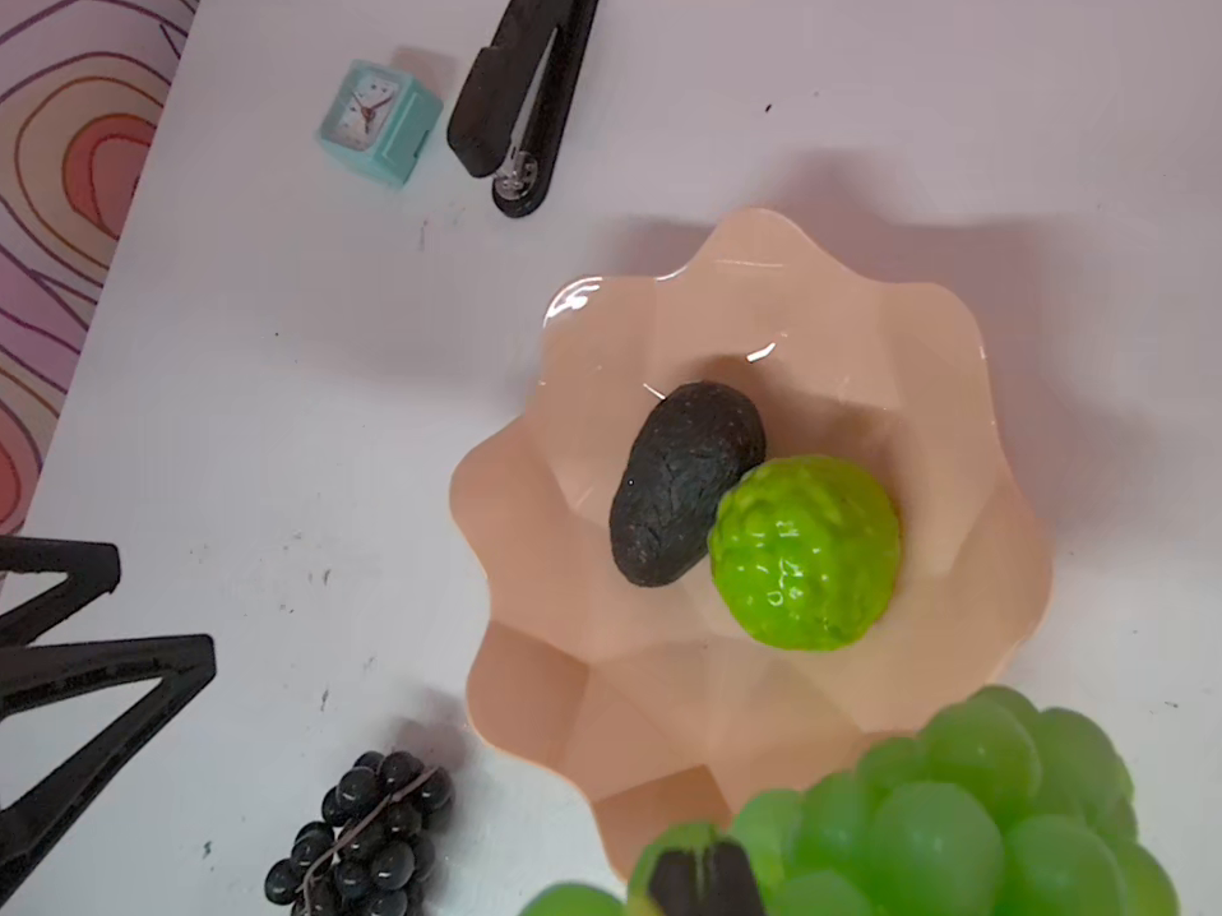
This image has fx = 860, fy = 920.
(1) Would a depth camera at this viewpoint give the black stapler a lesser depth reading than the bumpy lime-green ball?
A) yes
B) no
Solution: B
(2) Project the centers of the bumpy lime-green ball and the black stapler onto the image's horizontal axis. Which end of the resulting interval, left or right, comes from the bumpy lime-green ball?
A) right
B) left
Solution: A
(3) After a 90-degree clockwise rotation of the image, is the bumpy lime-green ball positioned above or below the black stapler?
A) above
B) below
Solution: B
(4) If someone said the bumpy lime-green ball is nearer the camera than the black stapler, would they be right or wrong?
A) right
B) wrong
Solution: A
